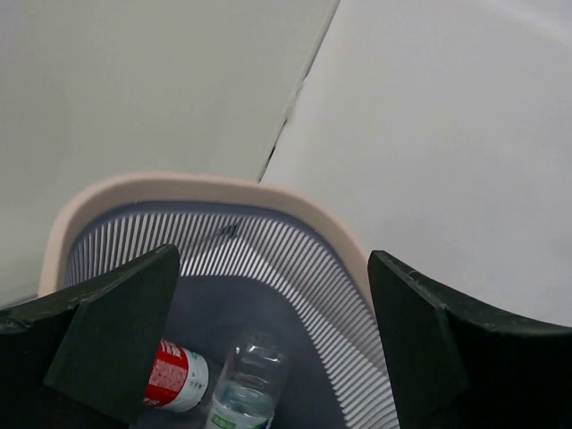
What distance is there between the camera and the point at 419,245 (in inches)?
21.60

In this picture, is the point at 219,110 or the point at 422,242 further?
the point at 422,242

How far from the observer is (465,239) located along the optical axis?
0.51 meters

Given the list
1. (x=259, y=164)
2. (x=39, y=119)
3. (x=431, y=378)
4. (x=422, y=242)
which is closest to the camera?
(x=431, y=378)

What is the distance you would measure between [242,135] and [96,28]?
289 mm

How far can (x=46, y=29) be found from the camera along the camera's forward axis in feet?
0.96

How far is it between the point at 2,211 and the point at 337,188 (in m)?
0.47

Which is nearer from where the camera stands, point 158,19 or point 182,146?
point 158,19

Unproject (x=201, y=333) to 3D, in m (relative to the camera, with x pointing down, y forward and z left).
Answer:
(0.139, 0.419, 0.101)

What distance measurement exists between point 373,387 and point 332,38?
50.1cm

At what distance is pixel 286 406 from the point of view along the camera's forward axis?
1.259 feet

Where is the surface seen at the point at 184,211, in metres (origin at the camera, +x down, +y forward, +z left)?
(-0.006, 0.310, 0.090)

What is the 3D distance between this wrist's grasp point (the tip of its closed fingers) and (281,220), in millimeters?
206

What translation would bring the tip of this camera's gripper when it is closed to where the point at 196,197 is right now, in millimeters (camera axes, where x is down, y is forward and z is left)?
(-34, 157, 72)

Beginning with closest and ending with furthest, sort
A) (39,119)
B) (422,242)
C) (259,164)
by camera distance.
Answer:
(39,119) → (422,242) → (259,164)

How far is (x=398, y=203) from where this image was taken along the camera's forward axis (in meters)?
0.55

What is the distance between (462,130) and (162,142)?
15.98 inches

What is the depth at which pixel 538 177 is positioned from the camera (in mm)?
434

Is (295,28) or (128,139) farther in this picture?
(295,28)

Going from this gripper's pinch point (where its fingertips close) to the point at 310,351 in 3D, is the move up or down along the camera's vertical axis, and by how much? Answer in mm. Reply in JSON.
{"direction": "down", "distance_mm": 122}

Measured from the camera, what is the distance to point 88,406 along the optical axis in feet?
0.28

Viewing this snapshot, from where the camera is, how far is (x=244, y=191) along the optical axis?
0.32 meters

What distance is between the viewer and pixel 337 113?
58.2 cm

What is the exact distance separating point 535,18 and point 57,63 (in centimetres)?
51.0

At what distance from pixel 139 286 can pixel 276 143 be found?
586 mm

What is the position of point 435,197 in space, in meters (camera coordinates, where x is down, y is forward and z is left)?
(-0.029, 0.517, -0.221)

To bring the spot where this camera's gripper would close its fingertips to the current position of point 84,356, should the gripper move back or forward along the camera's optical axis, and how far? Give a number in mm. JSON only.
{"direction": "back", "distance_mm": 67}
